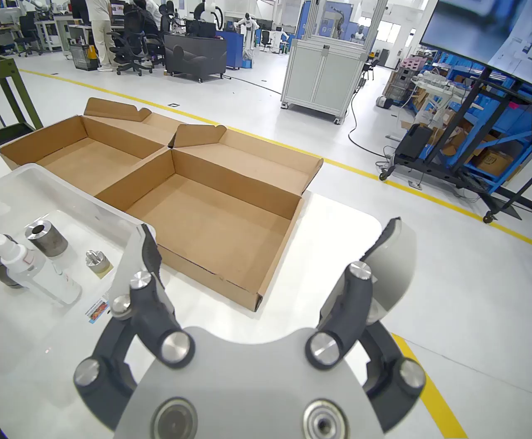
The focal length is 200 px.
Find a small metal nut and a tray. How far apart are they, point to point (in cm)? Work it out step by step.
Small metal nut: pixel (98, 261), depth ≈ 28.1 cm
Tray: pixel (62, 188), depth ≈ 30.9 cm
Gap in the image plane ≈ 14.1 cm
Depth gap = 30.9 - 28.1 = 2.8 cm
Total distance = sqrt(gap in the image plane^2 + depth gap^2) = sqrt(14.1^2 + 2.8^2) = 14.4 cm
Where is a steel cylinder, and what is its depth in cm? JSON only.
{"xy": [45, 239], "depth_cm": 29.3}
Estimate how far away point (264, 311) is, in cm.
30.2
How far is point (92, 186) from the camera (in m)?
0.434
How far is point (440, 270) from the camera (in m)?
1.179
